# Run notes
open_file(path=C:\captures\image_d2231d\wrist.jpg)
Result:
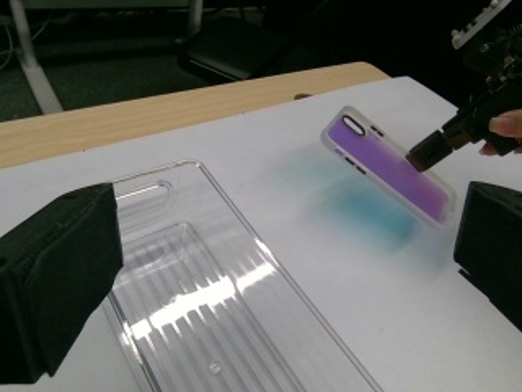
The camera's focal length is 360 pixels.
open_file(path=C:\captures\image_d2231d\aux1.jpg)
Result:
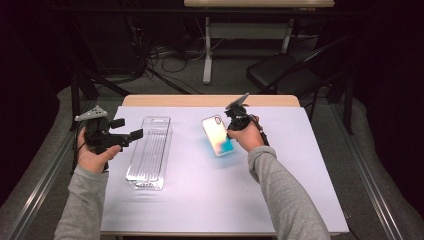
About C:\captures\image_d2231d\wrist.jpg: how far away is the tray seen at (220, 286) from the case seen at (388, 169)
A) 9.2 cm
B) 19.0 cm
B
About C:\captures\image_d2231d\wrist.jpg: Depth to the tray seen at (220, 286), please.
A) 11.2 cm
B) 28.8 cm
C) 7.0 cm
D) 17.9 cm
B
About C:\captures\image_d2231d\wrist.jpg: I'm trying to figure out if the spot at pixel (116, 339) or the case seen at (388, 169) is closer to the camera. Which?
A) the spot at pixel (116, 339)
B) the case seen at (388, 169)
A
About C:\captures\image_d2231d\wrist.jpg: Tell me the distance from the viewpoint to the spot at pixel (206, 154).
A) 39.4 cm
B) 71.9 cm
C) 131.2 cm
A
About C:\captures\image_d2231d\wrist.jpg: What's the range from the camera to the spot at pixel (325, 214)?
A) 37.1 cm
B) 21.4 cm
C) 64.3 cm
A
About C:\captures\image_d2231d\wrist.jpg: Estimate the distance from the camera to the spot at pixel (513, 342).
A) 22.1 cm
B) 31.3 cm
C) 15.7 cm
B
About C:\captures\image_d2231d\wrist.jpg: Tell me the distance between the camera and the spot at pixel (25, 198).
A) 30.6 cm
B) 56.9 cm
A
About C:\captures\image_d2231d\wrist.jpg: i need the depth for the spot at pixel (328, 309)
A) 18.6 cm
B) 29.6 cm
B
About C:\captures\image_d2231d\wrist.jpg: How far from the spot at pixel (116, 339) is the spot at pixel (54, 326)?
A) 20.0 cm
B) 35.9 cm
A
